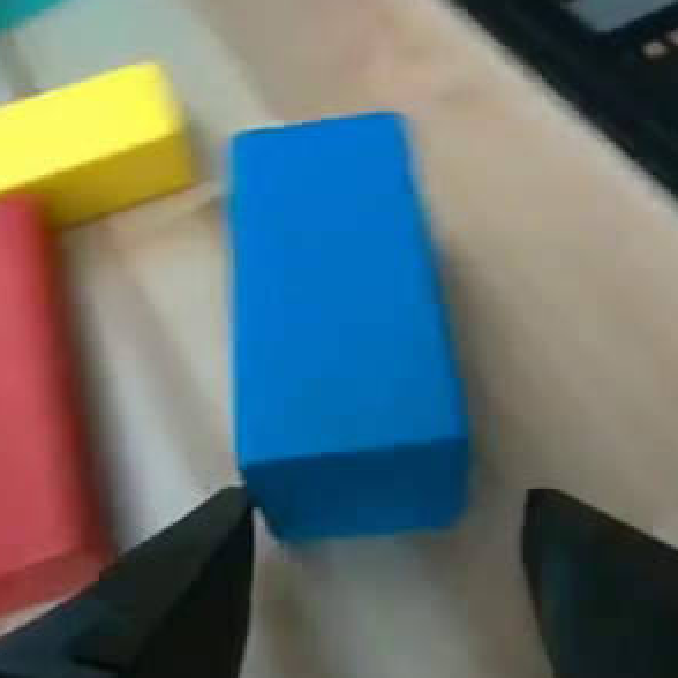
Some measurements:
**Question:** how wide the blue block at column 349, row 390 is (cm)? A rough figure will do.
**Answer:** Looks like 3cm.

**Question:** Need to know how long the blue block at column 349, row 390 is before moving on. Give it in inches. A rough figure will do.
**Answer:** around 3in

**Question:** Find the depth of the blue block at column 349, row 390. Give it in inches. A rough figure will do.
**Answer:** That's 4in.

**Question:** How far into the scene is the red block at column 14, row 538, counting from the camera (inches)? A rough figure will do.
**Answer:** Approximately 4in.

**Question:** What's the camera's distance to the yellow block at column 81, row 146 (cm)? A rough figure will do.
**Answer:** Looks like 15cm.

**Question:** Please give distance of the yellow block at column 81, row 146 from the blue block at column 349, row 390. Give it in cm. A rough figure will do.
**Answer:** Roughly 9cm.

